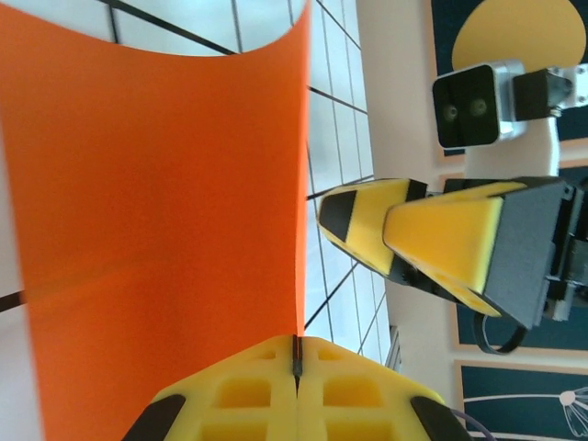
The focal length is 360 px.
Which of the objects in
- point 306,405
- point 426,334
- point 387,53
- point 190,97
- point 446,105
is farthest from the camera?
point 426,334

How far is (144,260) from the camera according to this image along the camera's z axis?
0.148m

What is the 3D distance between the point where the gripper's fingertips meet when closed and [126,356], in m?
0.079

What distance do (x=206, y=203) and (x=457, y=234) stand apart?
116mm

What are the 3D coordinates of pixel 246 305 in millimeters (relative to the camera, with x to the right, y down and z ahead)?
(-24, 44, 195)

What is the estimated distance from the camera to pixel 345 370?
73mm

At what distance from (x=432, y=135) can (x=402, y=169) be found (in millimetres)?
74

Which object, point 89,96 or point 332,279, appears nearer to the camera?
point 89,96

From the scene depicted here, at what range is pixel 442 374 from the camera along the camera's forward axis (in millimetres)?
696

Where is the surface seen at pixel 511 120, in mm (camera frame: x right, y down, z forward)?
(112, -52, 184)

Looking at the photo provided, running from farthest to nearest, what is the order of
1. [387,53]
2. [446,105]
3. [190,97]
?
[387,53] → [446,105] → [190,97]

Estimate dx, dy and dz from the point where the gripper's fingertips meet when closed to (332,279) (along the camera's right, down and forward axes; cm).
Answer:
(3.9, 2.3, 27.3)

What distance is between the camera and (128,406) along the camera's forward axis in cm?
13.5

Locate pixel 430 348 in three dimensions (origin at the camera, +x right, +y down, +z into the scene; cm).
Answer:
(26.5, 24.2, 69.3)

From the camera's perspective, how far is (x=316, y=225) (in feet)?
1.094

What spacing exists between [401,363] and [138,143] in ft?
2.325

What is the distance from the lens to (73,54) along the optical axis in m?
0.124

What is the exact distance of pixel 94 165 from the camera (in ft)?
0.424

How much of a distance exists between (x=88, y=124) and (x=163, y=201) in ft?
0.142

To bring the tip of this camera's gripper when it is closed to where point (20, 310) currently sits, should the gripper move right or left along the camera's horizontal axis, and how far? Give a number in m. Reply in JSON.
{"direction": "left", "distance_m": 0.080}

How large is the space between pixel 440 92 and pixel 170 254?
172mm

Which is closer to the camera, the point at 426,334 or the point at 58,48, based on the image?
the point at 58,48

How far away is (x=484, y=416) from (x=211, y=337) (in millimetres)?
708

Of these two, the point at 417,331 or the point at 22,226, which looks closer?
the point at 22,226

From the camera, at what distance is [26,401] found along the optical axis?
104 millimetres

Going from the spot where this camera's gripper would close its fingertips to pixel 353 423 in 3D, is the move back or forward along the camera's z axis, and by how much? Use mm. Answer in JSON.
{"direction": "back", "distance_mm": 35}

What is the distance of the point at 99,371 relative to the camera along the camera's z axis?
0.126 meters
